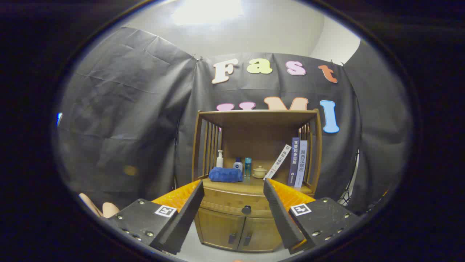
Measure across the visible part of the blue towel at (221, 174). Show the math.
Actual size ≈ 16.6 cm
Endpoints: (209, 173), (242, 176)
Size in pixels = √((242 − 209)² + (176 − 173)²) = 33 px
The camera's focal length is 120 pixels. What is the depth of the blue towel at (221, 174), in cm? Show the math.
Distance = focal length × actual size ÷ size in pixels = 120 × 16.6 ÷ 33 = 60.4 cm
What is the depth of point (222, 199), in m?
0.44
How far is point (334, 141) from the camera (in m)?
0.69
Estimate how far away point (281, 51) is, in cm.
99.0
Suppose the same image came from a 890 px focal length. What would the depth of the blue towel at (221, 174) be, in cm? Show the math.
Distance = focal length × actual size ÷ size in pixels = 890 × 16.6 ÷ 33 = 447.7 cm
